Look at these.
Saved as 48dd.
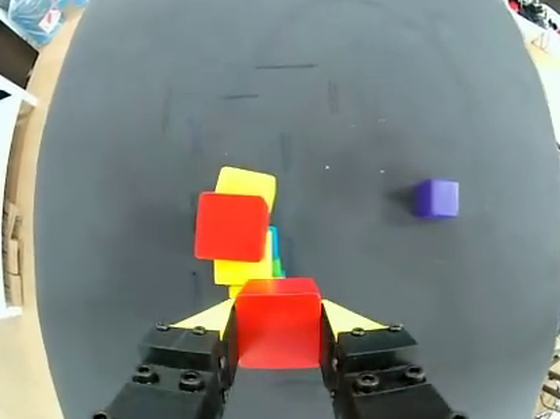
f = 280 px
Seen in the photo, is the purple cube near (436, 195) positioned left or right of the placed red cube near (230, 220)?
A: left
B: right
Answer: B
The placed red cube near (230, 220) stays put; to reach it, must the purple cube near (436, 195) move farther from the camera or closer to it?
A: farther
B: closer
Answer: B
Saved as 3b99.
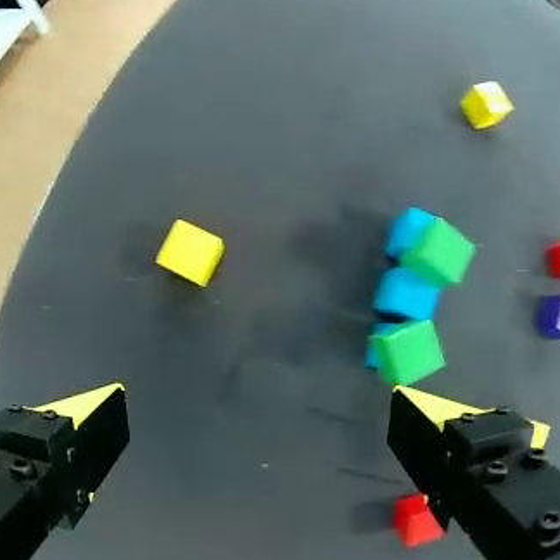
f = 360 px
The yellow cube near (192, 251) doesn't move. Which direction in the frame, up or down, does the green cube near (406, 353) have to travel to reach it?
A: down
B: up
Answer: B
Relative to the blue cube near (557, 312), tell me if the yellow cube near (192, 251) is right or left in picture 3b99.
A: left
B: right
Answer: A
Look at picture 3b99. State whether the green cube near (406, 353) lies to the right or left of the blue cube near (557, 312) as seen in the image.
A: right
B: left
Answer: B
